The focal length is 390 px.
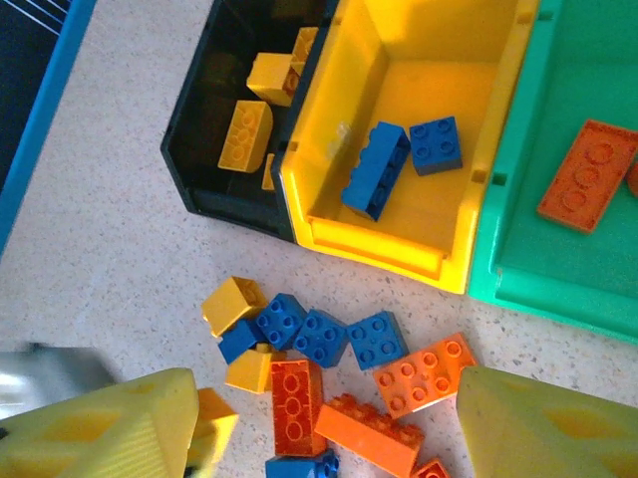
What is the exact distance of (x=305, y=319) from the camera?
0.931 ft

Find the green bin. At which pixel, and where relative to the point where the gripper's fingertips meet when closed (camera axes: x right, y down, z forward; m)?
(518, 259), offset (0.123, -0.024, 0.151)

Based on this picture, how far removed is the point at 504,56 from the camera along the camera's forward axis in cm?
20.1

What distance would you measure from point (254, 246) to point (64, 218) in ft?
0.97

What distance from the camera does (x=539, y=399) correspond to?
71 mm

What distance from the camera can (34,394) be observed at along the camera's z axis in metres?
0.15

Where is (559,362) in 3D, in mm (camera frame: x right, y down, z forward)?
(142, 71, 229)

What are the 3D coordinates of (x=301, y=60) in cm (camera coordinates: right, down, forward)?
(-1.5, -14.6, 31.0)

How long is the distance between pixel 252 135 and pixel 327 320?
6.88 inches

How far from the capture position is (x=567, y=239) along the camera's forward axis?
236 millimetres

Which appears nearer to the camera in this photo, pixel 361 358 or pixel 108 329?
pixel 361 358

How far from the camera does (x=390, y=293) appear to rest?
0.28 metres

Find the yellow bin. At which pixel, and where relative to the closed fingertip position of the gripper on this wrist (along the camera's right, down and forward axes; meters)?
[399, 244], offset (0.047, -0.034, 0.145)

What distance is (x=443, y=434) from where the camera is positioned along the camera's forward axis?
24.8 centimetres

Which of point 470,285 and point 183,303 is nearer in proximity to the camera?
point 470,285

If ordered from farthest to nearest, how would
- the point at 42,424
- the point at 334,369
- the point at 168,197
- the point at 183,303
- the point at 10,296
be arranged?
the point at 10,296 > the point at 168,197 > the point at 183,303 > the point at 334,369 > the point at 42,424

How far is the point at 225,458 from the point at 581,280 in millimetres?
289

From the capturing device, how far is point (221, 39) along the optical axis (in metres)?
0.32

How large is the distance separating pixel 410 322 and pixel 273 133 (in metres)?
0.20

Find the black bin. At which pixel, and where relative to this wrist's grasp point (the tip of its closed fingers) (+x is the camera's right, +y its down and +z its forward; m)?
[199,169], offset (-0.104, -0.097, 0.240)
